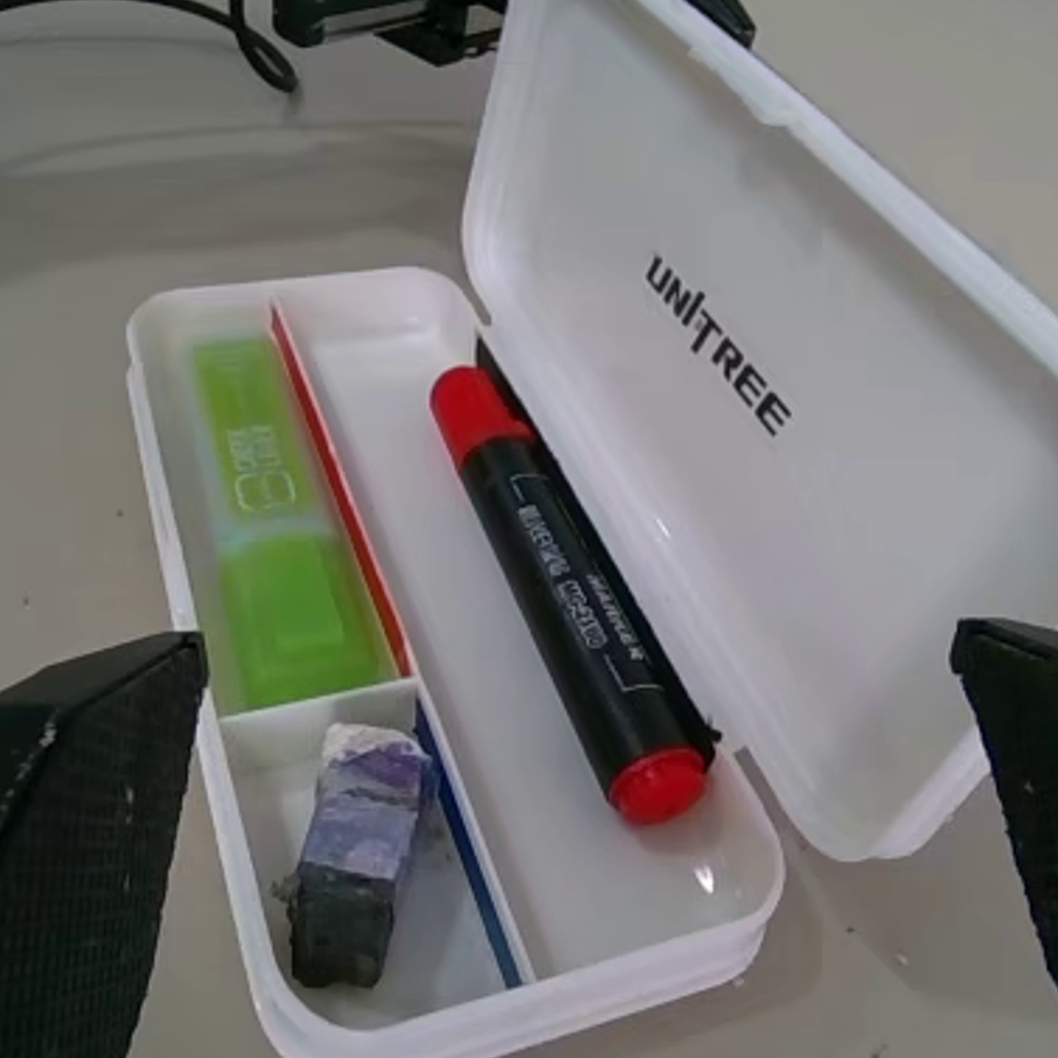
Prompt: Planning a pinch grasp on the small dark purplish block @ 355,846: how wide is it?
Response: 1.7 centimetres

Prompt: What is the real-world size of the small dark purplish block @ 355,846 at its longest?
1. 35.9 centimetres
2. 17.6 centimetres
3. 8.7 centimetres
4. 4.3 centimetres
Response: 4.

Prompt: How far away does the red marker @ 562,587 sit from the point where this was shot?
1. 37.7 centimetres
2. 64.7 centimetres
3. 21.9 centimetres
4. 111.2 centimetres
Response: 3.

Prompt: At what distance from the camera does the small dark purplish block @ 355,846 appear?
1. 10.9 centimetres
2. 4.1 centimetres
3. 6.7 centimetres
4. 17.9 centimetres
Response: 4.

